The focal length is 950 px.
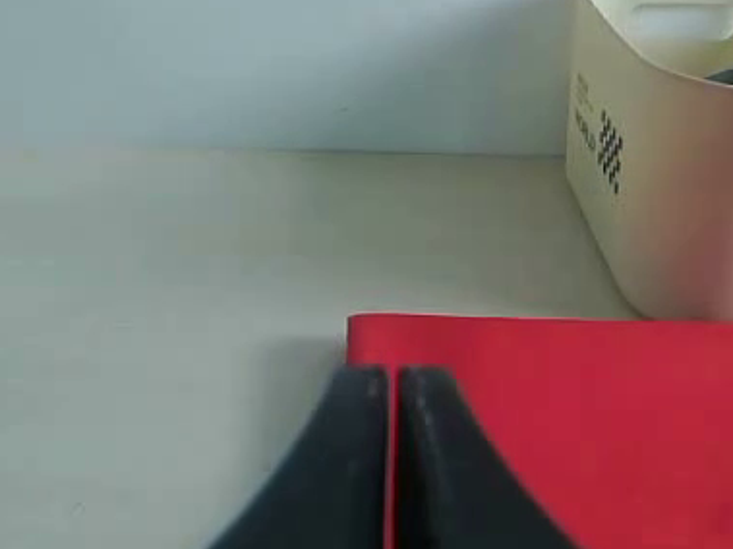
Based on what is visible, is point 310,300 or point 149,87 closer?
point 310,300

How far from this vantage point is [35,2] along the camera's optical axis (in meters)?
0.65

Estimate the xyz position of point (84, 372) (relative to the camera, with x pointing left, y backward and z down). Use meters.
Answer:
(0.137, -0.477, 0.047)

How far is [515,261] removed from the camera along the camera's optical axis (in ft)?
1.89

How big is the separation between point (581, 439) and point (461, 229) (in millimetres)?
215

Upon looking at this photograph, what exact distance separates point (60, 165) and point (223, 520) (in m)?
0.37

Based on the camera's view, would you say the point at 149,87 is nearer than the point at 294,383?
No

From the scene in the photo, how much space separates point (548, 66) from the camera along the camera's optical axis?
0.67 meters

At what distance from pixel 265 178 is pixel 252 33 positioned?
10.2 centimetres

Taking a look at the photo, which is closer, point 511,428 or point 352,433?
point 352,433

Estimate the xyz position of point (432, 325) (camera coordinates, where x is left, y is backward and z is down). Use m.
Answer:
(-0.033, -0.485, 0.026)

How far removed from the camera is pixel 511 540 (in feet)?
0.26

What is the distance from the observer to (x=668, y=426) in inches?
16.94

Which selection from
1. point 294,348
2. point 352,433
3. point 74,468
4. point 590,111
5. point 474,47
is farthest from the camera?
point 474,47

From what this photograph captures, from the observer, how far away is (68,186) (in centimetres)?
64.5

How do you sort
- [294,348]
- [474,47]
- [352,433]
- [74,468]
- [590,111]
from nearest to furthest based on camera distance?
[352,433], [74,468], [294,348], [590,111], [474,47]

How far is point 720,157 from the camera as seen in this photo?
45.2 centimetres

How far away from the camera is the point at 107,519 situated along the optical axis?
0.40 meters

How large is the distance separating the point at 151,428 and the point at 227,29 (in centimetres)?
32.0

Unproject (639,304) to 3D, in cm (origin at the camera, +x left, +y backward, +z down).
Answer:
(-15.1, -52.8, 1.6)

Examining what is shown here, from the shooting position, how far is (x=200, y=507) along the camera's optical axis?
0.41 meters

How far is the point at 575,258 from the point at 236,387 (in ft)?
0.76

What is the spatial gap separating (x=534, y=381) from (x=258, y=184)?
279mm
